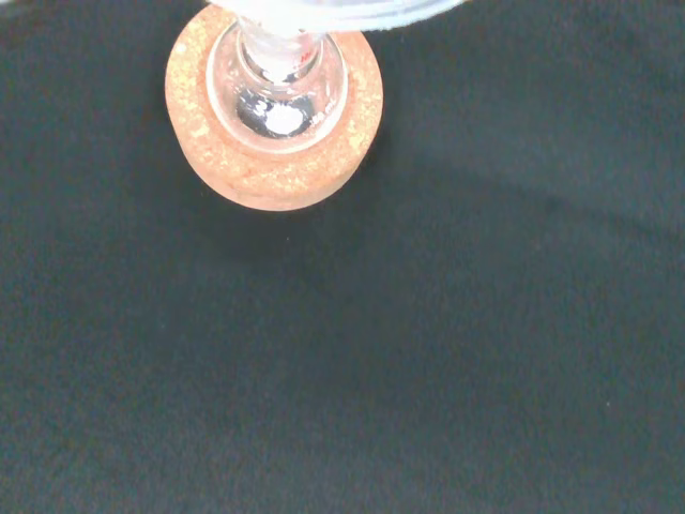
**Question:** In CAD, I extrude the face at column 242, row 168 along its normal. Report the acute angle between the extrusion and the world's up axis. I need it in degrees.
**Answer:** 3

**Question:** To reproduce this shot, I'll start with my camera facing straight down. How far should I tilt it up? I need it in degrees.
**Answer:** 12

